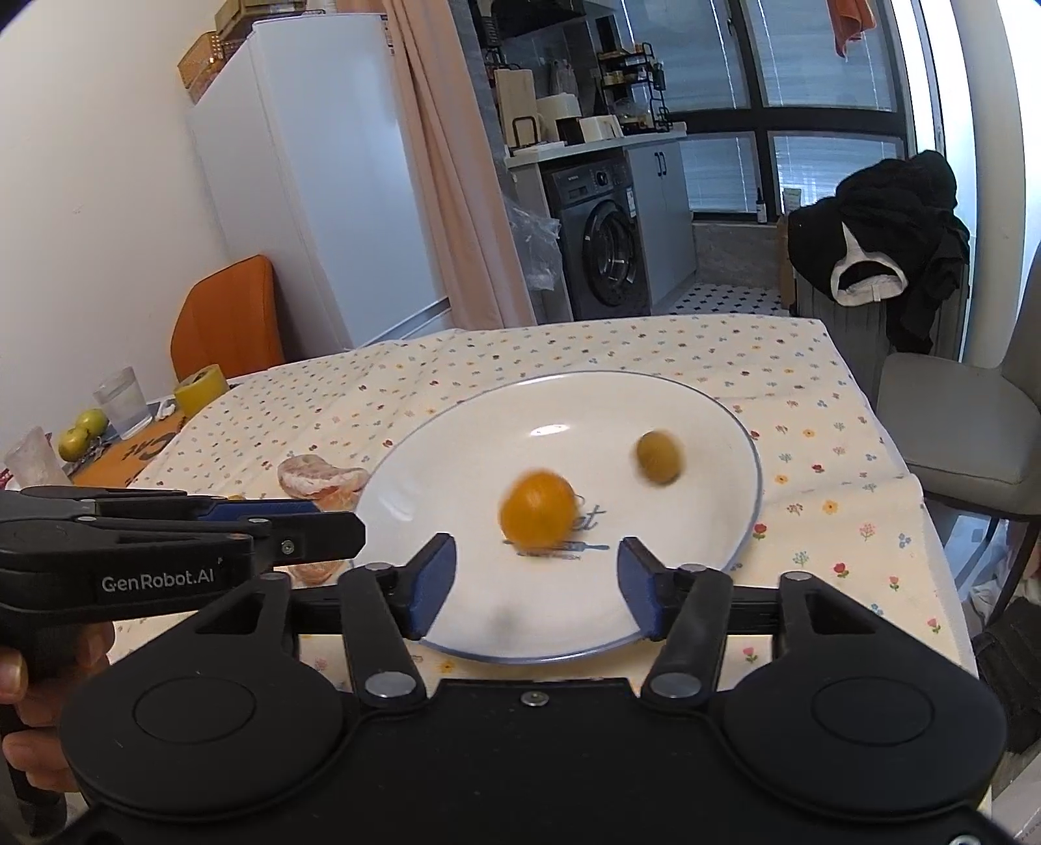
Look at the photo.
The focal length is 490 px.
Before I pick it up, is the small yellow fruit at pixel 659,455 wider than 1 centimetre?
yes

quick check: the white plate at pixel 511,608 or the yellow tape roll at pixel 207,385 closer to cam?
the white plate

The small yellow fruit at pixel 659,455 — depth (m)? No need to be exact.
0.25 metres

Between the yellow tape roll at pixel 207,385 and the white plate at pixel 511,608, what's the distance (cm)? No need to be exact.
56 centimetres

